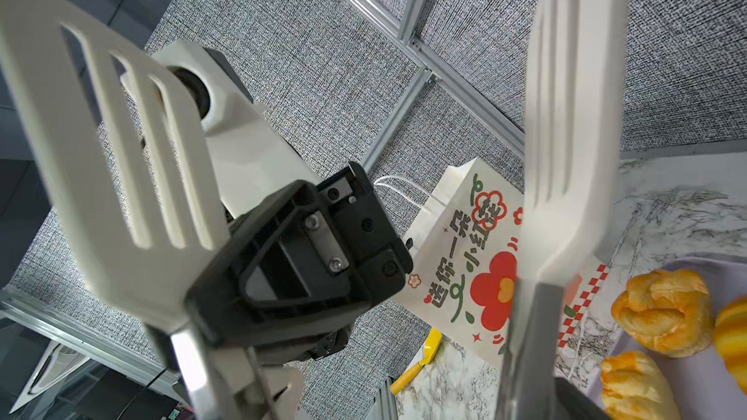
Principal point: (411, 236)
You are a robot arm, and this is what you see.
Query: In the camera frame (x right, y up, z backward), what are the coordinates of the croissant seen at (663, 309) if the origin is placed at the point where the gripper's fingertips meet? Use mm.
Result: (272, -28, -216)
